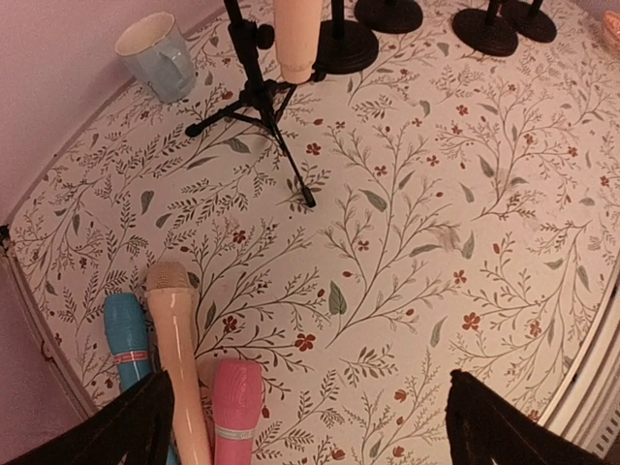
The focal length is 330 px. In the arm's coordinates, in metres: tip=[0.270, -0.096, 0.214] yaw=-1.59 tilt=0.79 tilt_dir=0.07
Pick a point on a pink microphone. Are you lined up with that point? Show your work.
Pink microphone: pixel (237, 391)
Spot straight below the gripper: (327, 359)
Gap right in the image ≈ -0.073 m
Gap up in the image ≈ -0.027 m
Image right, in the arm's axes = (cos(yaw), sin(yaw)) = (cos(-1.59), sin(-1.59)) = (-0.019, -1.000)
Image up, in the arm's axes = (-sin(yaw), cos(yaw)) = (1.000, -0.019)
Move = gap right × image right + gap up × image up = -0.073 × (-0.019, -1.000) + (-0.027) × (1.000, -0.019) = (-0.026, 0.074) m
New position = tip + move = (0.270, -0.096) + (-0.026, 0.074) = (0.244, -0.022) m
Distance to move = √((-0.026)² + 0.074²) = 0.078 m
Lined up (within 0.02 m)? 0.078 ≥ 0.02, so no
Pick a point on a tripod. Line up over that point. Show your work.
Tripod: pixel (250, 38)
Spot straight below the gripper: (327, 359)
Gap right in the image ≈ -0.053 m
Gap up in the image ≈ 0.244 m
Image right, in the arm's axes = (cos(yaw), sin(yaw)) = (cos(-1.59), sin(-1.59)) = (-0.019, -1.000)
Image up, in the arm's axes = (-sin(yaw), cos(yaw)) = (1.000, -0.019)
Move = gap right × image right + gap up × image up = -0.053 × (-0.019, -1.000) + 0.244 × (1.000, -0.019) = (0.245, 0.048) m
New position = tip + move = (0.270, -0.096) + (0.245, 0.048) = (0.515, -0.048) m
Distance to move = √(0.245² + 0.048²) = 0.250 m
Lined up before the move (within 0.02 m)? 0.250 ≥ 0.02, so no
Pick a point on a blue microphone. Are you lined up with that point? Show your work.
Blue microphone: pixel (123, 315)
Spot straight below the gripper: (327, 359)
Gap right in the image ≈ -0.197 m
Gap up in the image ≈ 0.032 m
Image right, in the arm's axes = (cos(yaw), sin(yaw)) = (cos(-1.59), sin(-1.59)) = (-0.019, -1.000)
Image up, in the arm's axes = (-sin(yaw), cos(yaw)) = (1.000, -0.019)
Move = gap right × image right + gap up × image up = -0.197 × (-0.019, -1.000) + 0.032 × (1.000, -0.019) = (0.036, 0.196) m
New position = tip + move = (0.270, -0.096) + (0.036, 0.196) = (0.306, 0.100) m
Distance to move = √(0.036² + 0.196²) = 0.199 m
Lined up (within 0.02 m)? 0.199 ≥ 0.02, so no
